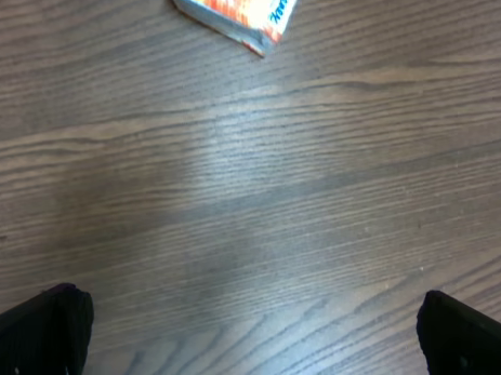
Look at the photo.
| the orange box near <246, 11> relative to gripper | left: 0.3 cm / up: 7.2 cm / forward: 16.9 cm |
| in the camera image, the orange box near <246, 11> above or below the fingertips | above |
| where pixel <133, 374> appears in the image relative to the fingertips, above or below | below |
